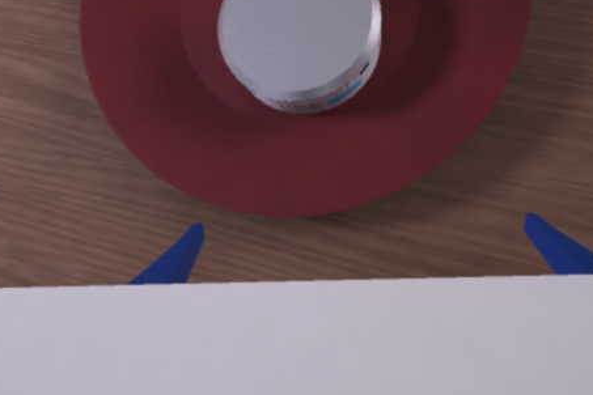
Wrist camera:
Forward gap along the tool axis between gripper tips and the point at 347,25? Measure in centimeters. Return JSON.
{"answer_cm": 9.0}
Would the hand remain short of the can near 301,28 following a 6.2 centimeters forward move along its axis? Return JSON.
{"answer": true}
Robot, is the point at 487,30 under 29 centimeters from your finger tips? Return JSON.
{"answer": true}
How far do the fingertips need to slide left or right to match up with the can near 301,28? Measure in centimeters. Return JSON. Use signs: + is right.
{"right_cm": -2.5}
